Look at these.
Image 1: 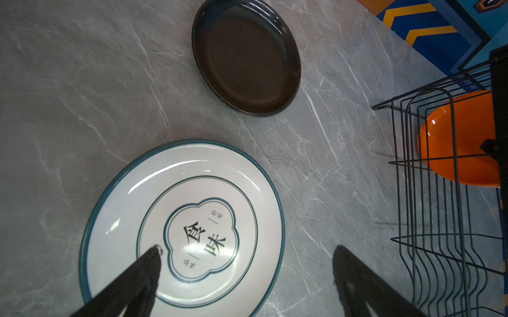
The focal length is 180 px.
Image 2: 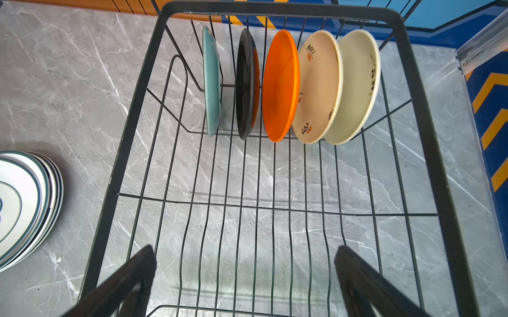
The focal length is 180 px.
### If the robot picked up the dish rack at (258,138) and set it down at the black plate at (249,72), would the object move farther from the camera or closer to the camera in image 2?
Closer.

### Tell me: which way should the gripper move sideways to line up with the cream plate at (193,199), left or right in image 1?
Left.

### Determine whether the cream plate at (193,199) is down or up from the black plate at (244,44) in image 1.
Down.

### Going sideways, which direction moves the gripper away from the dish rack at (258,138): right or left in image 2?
Left.

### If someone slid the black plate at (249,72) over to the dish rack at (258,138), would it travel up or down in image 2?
Down.

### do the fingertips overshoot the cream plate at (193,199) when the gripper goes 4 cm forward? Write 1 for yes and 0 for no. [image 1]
0

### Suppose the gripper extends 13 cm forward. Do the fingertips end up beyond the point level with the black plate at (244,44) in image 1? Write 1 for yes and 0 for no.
0

